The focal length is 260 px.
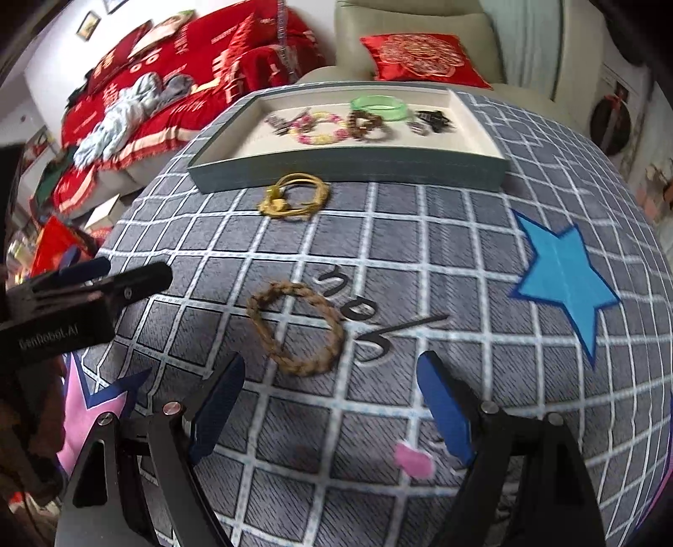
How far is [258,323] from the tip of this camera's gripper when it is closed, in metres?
0.05

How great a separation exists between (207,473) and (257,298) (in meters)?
0.11

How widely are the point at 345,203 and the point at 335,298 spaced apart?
0.266ft

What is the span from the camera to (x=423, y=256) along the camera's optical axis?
15.7 centimetres

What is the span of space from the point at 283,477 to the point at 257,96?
0.44m

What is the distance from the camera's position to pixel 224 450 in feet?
0.37

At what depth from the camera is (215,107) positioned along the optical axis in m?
0.76

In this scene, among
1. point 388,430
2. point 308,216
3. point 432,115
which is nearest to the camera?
point 388,430

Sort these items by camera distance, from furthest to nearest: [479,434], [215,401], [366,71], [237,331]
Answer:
1. [366,71]
2. [237,331]
3. [215,401]
4. [479,434]

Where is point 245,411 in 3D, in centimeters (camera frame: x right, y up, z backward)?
(-4.5, -6.6, -12.3)

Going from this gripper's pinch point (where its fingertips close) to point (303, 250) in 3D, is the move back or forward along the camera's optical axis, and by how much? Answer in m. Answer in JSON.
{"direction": "forward", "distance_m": 0.043}

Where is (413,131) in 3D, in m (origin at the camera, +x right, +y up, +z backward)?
(0.093, 0.171, -0.237)

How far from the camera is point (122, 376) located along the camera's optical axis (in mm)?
139

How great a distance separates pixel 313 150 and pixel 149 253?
17.7cm

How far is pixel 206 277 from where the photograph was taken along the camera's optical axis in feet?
0.57

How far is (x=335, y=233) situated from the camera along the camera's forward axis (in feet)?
0.58

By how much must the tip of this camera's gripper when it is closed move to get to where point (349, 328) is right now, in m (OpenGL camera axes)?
(0.010, 0.014, -0.011)

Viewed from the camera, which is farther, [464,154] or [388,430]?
[464,154]

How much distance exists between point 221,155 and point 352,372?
0.27m

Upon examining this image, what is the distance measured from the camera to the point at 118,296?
0.10 metres

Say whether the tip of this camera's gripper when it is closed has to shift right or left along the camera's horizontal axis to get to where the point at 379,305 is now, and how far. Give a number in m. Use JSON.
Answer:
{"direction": "right", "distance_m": 0.027}

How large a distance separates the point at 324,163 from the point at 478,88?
812mm

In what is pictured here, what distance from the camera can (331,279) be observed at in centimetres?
15.8

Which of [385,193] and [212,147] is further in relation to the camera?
[212,147]

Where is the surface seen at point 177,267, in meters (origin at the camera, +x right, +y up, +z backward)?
(-0.123, 0.016, -0.183)

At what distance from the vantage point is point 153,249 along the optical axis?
0.20m

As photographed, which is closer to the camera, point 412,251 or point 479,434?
point 479,434
